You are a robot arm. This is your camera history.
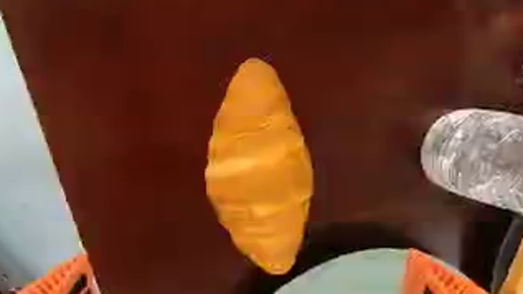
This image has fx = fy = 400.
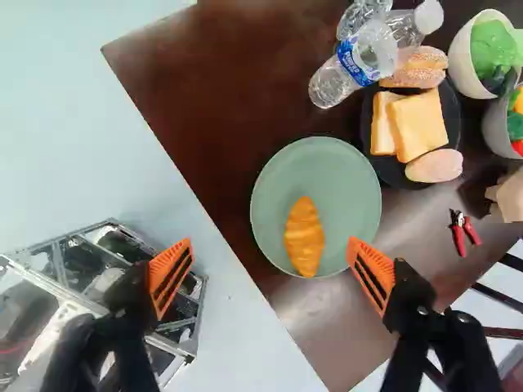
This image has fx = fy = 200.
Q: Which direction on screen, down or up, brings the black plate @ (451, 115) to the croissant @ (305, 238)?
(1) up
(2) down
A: 2
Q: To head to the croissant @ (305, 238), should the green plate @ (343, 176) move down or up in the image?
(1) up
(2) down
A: 2
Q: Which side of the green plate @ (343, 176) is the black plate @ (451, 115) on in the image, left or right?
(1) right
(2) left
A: 1
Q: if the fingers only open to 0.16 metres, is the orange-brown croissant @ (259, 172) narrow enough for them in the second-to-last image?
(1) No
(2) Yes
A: 2
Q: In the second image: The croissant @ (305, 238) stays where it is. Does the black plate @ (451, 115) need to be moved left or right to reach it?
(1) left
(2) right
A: 1
